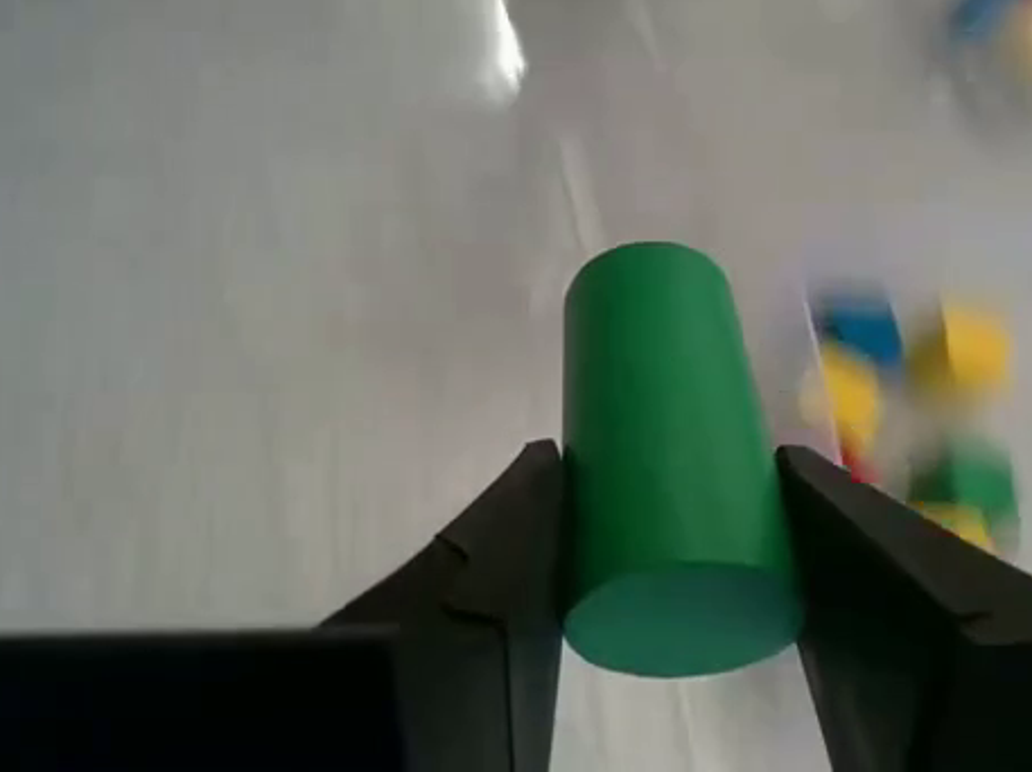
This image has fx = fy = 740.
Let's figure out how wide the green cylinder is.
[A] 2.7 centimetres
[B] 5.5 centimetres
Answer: [A] 2.7 centimetres
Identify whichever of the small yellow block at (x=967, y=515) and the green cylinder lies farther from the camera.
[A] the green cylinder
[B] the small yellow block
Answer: [B] the small yellow block
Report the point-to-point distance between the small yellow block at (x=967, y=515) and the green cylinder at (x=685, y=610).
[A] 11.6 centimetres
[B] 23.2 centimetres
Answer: [B] 23.2 centimetres
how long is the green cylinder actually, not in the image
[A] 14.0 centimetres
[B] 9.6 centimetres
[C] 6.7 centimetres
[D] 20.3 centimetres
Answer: [C] 6.7 centimetres
